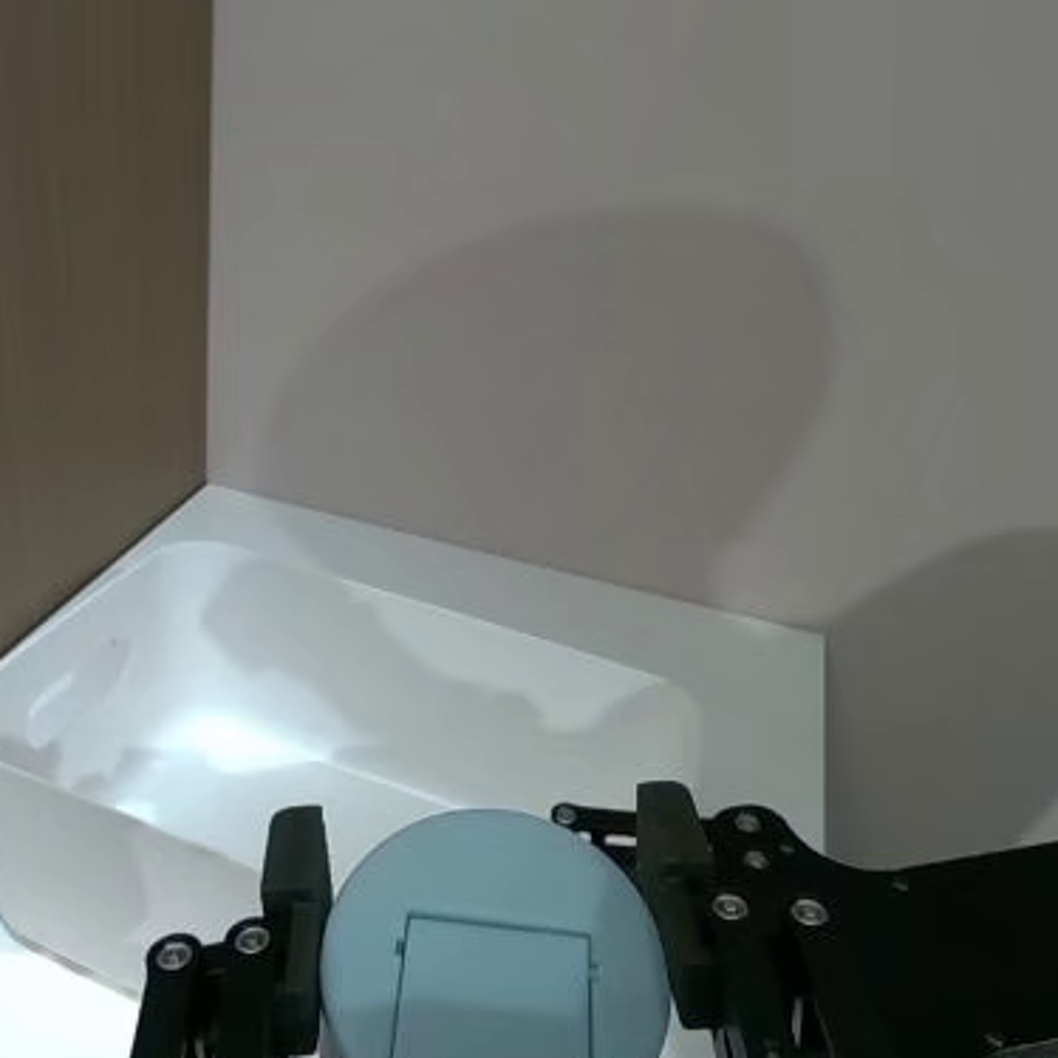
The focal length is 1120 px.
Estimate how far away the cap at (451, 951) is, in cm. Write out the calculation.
Actual span ≈ 5.0 cm
Opposite edges: (320, 963), (655, 933)
Apparent span = sqrt((655 - 320)^2 + (963 - 933)^2) = 336 px
Depth = focal length * actual span / apparent span = 1120 * 5.0 / 336 = 16.7 cm
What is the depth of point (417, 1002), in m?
0.16
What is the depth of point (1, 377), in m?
0.63
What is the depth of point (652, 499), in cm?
78.7
